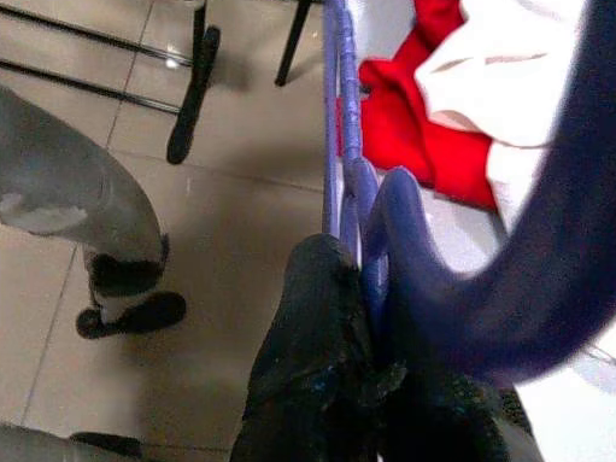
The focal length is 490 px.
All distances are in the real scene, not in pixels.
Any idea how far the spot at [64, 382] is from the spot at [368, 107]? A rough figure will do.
78 centimeters
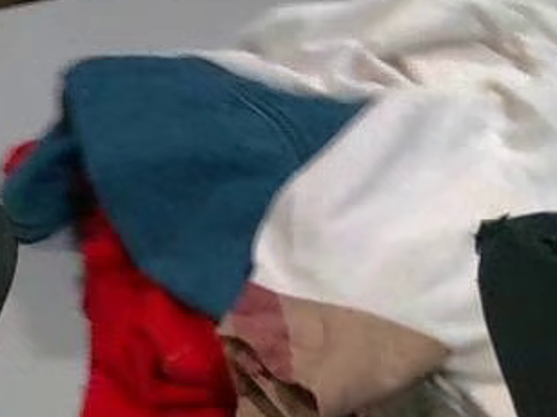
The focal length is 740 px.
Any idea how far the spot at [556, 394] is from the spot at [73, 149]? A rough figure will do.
28 centimeters
